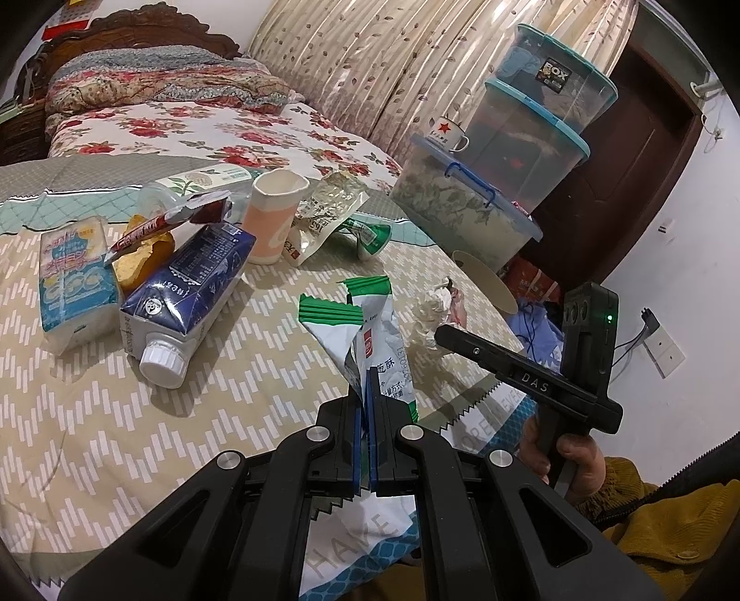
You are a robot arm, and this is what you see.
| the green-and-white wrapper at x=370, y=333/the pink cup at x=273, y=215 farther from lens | The pink cup |
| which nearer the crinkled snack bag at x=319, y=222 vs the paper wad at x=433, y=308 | The paper wad |
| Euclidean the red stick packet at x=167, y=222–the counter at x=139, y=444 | 128 millimeters |
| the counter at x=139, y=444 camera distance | 110 millimeters |
